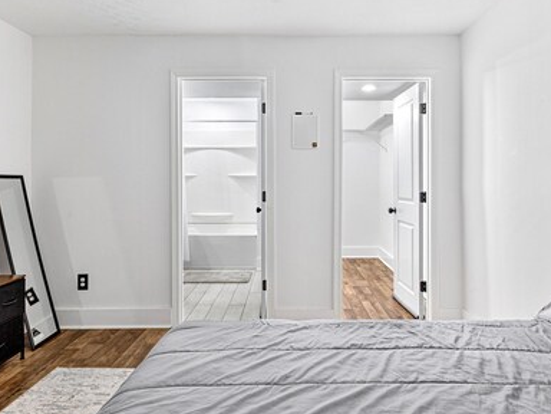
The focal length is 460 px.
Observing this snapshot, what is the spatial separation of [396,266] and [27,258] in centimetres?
358

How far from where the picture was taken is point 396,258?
16.5 feet

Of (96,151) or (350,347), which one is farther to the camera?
(96,151)

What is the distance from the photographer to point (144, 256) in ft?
13.5

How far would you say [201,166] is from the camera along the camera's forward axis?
687 cm

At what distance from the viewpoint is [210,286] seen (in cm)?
569

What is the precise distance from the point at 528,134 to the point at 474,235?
115 centimetres

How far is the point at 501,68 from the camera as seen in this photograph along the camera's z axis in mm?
3158

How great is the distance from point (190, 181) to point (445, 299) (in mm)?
4111

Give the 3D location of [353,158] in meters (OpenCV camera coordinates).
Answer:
(1.29, -0.80, 7.53)

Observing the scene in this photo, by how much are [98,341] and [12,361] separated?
2.01 feet

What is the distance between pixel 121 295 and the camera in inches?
163

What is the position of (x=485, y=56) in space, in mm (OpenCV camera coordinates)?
(1603, -1146, 3418)

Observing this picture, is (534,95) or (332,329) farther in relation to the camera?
(534,95)

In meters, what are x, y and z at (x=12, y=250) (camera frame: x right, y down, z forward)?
(-2.11, 0.34, 3.77)

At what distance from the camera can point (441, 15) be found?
345 centimetres

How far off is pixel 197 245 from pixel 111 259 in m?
2.34

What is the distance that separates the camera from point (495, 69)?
3252 mm

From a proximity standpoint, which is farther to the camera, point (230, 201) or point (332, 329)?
point (230, 201)

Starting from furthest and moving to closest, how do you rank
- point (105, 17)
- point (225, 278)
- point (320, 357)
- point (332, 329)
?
point (225, 278) → point (105, 17) → point (332, 329) → point (320, 357)

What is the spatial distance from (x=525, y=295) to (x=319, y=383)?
212 cm

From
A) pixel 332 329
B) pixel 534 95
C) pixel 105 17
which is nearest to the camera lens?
pixel 332 329

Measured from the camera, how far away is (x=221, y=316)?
4480mm
